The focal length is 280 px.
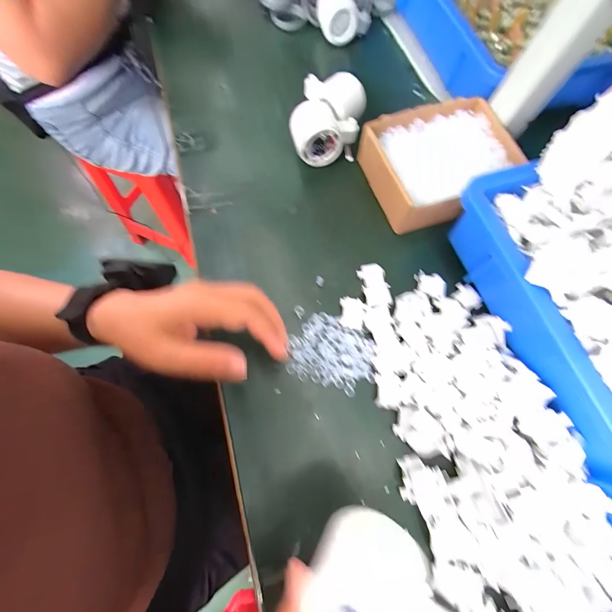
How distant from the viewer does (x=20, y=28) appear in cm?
40.0

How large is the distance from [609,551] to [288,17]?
830mm

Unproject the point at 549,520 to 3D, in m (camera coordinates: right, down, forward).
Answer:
(0.206, 0.182, 0.237)

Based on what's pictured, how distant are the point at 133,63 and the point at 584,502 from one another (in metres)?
0.94

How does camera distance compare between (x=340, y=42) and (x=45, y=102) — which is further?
(x=45, y=102)

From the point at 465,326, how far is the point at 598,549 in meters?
0.21

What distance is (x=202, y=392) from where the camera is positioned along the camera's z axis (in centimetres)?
39.8

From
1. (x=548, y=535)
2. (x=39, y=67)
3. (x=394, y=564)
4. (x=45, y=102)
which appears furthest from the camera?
(x=45, y=102)

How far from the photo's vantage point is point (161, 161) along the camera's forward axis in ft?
2.15

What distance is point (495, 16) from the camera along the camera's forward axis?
1.514 feet

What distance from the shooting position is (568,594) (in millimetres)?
230

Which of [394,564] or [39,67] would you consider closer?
[394,564]

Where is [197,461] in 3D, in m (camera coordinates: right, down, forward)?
(-0.146, 0.208, 0.375)

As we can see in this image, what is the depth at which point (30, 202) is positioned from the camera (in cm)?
142.4

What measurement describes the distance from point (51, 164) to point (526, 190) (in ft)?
6.11

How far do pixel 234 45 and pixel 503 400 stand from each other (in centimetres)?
76.0

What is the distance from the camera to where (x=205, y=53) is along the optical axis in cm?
56.7

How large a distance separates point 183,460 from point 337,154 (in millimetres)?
459

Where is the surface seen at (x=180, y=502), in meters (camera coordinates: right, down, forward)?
(-0.158, 0.247, 0.352)

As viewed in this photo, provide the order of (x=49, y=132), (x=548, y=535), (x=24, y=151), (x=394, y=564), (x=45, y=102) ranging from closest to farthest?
(x=394, y=564)
(x=548, y=535)
(x=45, y=102)
(x=49, y=132)
(x=24, y=151)

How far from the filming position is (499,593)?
22.9 cm

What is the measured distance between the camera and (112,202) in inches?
41.46

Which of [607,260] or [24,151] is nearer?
[607,260]
